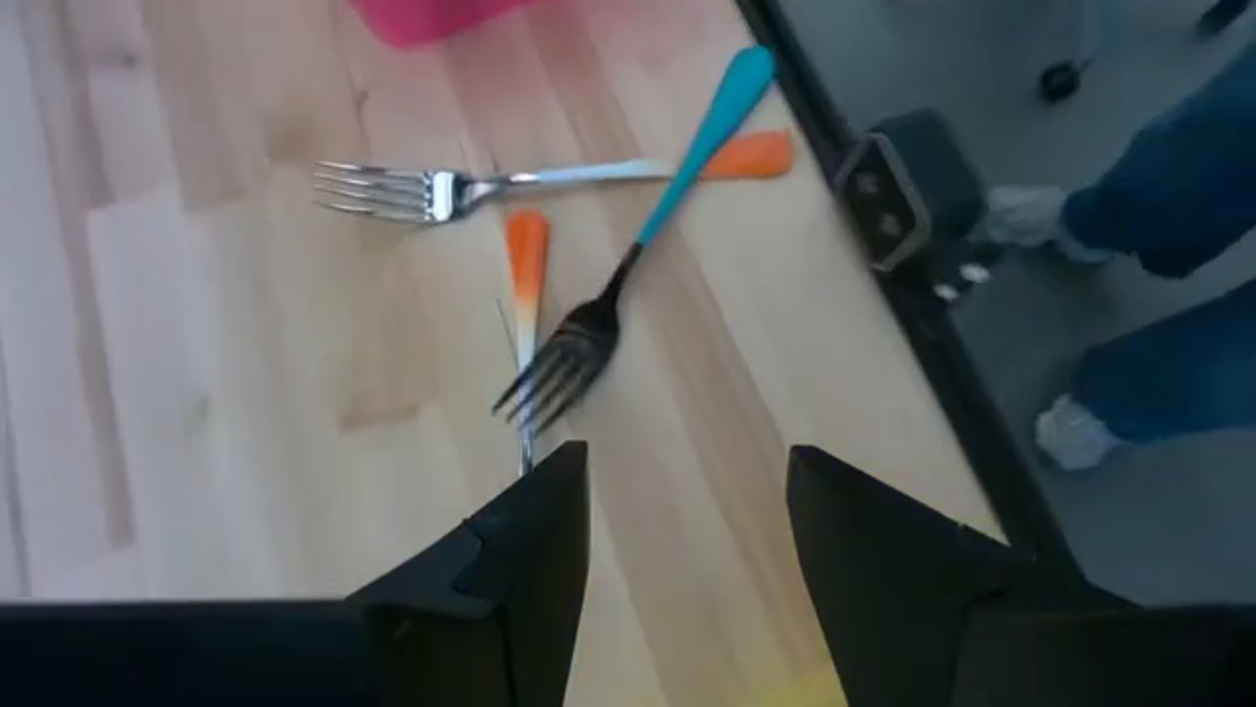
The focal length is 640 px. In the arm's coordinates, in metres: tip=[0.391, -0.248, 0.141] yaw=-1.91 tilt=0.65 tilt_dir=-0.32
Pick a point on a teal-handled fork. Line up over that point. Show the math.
Teal-handled fork: at (564, 370)
Where the gripper would land: (669, 519)
Offset right in the picture ≈ -0.042 m
Offset up in the picture ≈ 0.060 m
Picture right, in the arm's axes = (cos(yaw), sin(yaw)) = (cos(-1.91), sin(-1.91)) = (-0.333, -0.943)
Picture up, in the arm's axes = (-sin(yaw), cos(yaw)) = (0.943, -0.333)
Move = offset right * picture right + offset up * picture up = -0.042 * (-0.333, -0.943) + 0.060 * (0.943, -0.333) = (0.071, 0.020) m
Target = tip + move = (0.391, -0.248) + (0.071, 0.020) = (0.462, -0.228) m
Length of the move = sqrt(0.071^2 + 0.020^2) = 0.074 m
Lined up already (within 0.02 m)? 0.074 >= 0.02, so no
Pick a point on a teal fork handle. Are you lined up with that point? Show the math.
Teal fork handle: at (748, 75)
Where the gripper would land: (669, 519)
Offset right in the picture ≈ 0.039 m
Offset up in the picture ≈ 0.192 m
Picture right, in the arm's axes = (cos(yaw), sin(yaw)) = (cos(-1.91), sin(-1.91)) = (-0.333, -0.943)
Picture up, in the arm's axes = (-sin(yaw), cos(yaw)) = (0.943, -0.333)
Move = offset right * picture right + offset up * picture up = 0.039 * (-0.333, -0.943) + 0.192 * (0.943, -0.333) = (0.168, -0.101) m
Target = tip + move = (0.391, -0.248) + (0.168, -0.101) = (0.559, -0.349) m
Length of the move = sqrt(0.168^2 + (-0.101)^2) = 0.196 m
Lined up (within 0.02 m)? 0.196 >= 0.02, so no
